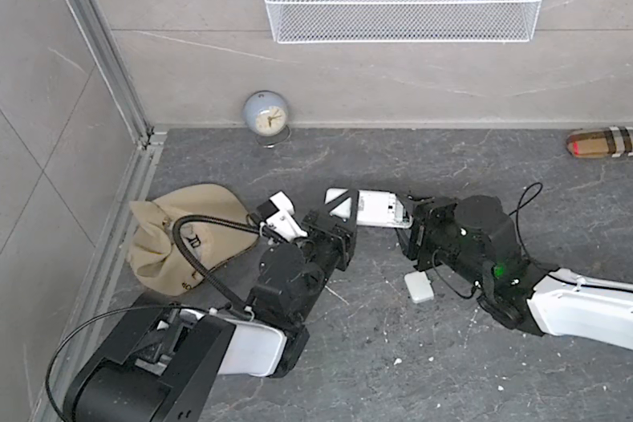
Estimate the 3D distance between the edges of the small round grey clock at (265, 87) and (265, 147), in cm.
12.2
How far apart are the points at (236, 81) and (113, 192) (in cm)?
33.6
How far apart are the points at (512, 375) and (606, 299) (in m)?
0.366
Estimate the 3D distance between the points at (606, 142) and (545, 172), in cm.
13.5
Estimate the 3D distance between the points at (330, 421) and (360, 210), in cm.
31.0
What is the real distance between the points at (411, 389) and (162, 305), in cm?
47.2
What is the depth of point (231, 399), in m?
0.873
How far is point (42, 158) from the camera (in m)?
0.928
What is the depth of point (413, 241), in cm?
80.7
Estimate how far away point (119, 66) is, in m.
1.124
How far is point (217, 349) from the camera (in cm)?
51.2
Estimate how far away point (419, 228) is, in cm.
79.1
